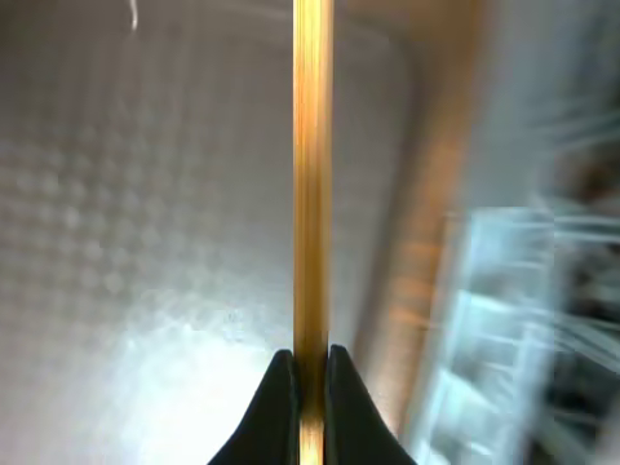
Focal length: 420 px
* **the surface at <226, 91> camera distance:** 0.26 metres
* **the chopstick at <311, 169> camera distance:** 0.09 metres
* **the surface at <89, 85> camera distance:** 0.27 metres
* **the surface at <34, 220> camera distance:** 0.27 metres
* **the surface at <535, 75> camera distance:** 0.25 metres
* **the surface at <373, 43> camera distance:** 0.25 metres
